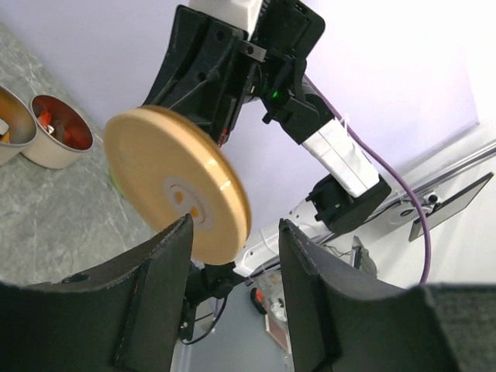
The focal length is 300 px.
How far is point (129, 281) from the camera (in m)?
0.073
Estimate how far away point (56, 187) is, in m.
0.508
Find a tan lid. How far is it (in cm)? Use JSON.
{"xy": [169, 170], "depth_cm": 17.6}
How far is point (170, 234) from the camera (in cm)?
11.6
